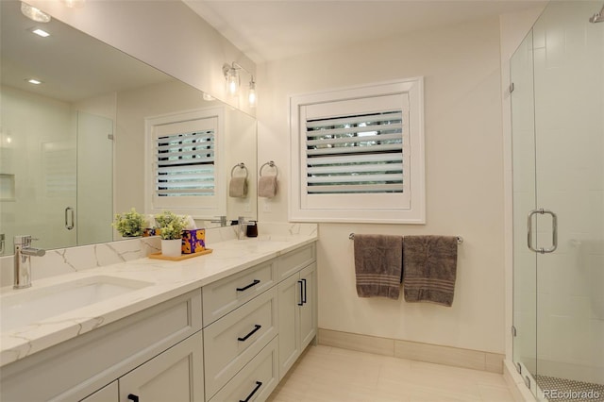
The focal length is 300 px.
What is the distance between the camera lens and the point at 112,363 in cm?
84

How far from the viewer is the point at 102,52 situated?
143 centimetres

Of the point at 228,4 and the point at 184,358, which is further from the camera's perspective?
the point at 228,4

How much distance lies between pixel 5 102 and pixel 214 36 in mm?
1467

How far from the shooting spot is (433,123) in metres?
2.19

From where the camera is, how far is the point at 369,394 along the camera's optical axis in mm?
1839

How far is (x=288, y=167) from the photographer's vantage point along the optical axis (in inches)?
101

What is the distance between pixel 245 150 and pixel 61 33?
1423 millimetres

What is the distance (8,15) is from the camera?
3.58 ft

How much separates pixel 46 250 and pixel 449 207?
2306 millimetres

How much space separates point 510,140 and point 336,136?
1207 mm

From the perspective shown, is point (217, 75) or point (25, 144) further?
point (217, 75)

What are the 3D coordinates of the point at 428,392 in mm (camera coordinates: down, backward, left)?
(1193, -1865, -792)

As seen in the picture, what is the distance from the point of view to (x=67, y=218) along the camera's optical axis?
49.6 inches

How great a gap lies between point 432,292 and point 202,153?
190 cm

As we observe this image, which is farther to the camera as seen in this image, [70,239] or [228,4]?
[228,4]

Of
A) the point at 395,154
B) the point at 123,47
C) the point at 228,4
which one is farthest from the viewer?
the point at 395,154

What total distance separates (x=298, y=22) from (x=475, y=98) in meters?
1.35

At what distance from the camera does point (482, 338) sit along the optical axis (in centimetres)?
209

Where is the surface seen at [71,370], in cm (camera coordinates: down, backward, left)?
(42, -74, 57)

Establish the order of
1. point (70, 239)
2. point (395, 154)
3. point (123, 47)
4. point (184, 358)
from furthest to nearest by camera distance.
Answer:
point (395, 154) → point (123, 47) → point (70, 239) → point (184, 358)

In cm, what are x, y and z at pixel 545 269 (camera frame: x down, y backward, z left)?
(40, -175, -143)

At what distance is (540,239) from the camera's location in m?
1.79
